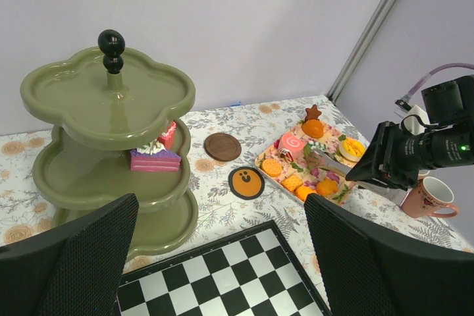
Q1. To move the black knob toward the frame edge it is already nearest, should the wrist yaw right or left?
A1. Right.

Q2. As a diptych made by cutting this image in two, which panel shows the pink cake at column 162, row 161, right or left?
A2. Left.

